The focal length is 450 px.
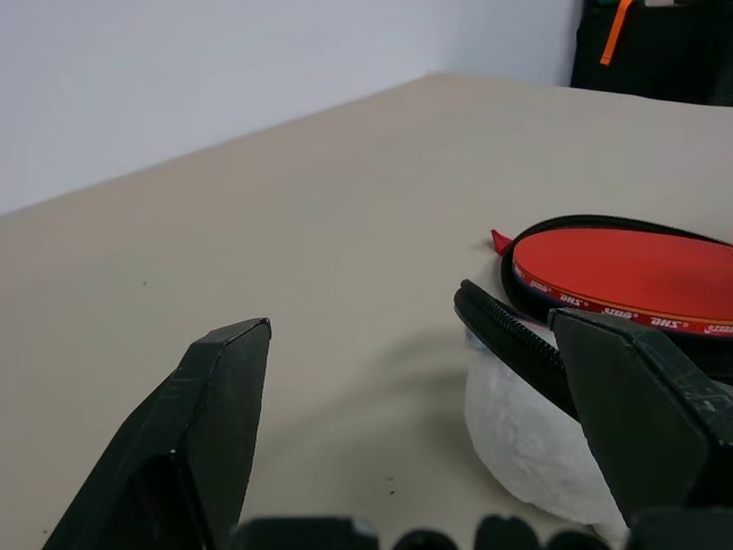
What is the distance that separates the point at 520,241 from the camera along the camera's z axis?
32.8 cm

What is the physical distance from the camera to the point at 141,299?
1.137ft

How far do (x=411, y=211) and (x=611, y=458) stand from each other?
1.178 ft

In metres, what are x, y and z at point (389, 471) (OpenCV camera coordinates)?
(0.012, 0.088, 0.206)

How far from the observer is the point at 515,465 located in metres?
0.17

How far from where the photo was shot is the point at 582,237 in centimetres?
32.3

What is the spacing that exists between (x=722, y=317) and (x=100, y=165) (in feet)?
2.08

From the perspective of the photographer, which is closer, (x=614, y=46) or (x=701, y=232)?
(x=701, y=232)

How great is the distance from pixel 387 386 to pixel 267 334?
0.16 meters

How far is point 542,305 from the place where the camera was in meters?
0.29

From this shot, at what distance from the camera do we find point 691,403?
2.44 inches

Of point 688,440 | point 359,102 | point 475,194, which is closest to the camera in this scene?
point 688,440

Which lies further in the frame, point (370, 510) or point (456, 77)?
point (456, 77)

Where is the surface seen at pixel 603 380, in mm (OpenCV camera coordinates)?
(43, 18, 81)

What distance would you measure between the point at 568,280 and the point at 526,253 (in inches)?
1.76

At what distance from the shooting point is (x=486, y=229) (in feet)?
1.26

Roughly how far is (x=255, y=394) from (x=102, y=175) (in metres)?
0.59

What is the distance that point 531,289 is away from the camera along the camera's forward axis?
0.29 m

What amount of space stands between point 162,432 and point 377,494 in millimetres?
159

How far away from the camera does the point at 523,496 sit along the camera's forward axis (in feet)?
0.57

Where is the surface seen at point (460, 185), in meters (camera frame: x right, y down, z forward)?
(0.099, -0.098, 0.463)

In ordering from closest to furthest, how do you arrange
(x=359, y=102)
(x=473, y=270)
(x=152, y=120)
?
1. (x=473, y=270)
2. (x=152, y=120)
3. (x=359, y=102)

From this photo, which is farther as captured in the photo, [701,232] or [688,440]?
[701,232]
